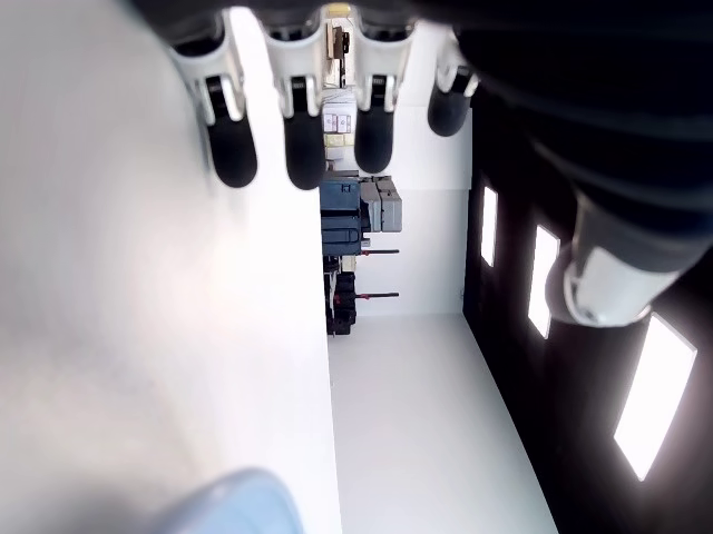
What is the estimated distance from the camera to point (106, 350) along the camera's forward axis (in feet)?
0.292

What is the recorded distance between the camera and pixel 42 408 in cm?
6.6

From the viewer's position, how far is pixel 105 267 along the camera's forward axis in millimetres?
88

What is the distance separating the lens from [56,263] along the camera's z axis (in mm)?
71

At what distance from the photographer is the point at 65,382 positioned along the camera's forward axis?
7.4 centimetres

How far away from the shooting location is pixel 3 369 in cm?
5.6

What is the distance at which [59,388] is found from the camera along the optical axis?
0.072 meters

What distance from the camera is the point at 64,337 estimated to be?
0.074m

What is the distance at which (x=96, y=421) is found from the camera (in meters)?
0.084
